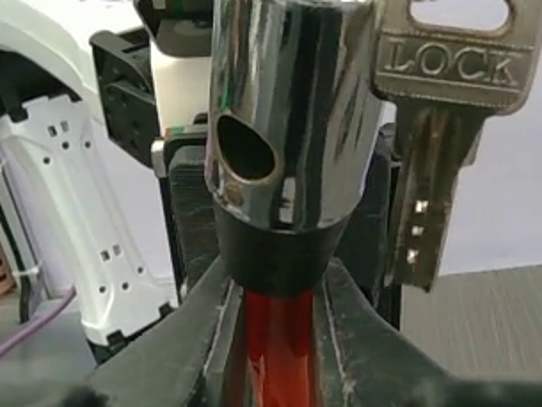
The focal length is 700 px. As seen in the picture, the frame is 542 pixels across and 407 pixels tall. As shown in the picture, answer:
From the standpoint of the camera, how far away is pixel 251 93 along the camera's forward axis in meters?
0.09

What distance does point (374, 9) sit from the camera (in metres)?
0.08

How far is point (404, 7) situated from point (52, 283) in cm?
94.0

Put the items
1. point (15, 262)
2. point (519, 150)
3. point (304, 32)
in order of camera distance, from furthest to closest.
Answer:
point (15, 262) > point (519, 150) > point (304, 32)

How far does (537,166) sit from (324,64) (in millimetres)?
795

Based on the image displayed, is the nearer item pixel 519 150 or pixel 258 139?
pixel 258 139

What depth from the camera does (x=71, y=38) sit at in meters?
0.37

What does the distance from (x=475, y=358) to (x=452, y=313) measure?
0.263 feet

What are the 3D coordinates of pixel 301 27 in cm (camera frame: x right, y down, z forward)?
(0.4, -2.0, 8.0)

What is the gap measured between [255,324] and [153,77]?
7.69 inches

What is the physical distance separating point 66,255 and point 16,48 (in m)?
0.17

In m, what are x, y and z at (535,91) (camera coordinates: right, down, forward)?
(0.300, -0.127, 0.778)

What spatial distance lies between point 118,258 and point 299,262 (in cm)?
47.0

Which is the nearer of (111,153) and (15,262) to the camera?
(111,153)

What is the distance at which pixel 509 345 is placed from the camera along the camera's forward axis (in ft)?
2.27

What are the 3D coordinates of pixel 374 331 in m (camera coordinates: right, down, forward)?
(0.014, 0.018, 0.097)

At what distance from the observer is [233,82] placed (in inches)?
3.49

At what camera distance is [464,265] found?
0.88 m

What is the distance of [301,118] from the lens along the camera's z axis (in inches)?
3.47

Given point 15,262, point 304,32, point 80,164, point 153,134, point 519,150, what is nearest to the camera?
point 304,32

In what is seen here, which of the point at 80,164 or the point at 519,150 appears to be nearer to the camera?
the point at 80,164

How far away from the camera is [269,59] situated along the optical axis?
0.275ft

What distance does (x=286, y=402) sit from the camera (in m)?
0.12
